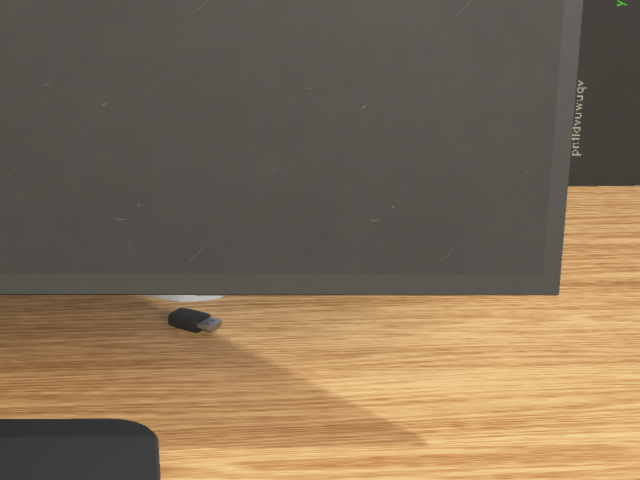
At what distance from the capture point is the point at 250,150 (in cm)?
96.6

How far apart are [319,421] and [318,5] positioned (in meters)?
0.279

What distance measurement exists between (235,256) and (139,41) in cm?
11.6

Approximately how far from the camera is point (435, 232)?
3.245 feet

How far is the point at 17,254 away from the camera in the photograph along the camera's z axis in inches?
38.25

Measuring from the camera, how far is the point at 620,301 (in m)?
1.329

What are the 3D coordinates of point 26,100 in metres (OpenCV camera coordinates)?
(-0.137, -0.065, 0.947)

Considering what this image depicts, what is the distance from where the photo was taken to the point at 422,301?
1.315 meters

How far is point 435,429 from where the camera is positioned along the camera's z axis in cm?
112.6

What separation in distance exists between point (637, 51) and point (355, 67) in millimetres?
851

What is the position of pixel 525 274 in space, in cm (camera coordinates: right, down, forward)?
(10.1, 1.7, 100.1)

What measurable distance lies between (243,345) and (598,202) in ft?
1.320

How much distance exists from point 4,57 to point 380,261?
0.675 feet

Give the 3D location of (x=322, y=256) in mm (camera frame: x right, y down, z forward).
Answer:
(1, 8, 987)

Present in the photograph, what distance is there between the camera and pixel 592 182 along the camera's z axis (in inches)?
70.78

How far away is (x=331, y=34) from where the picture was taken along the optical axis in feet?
3.121

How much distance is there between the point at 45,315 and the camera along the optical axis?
126.6cm
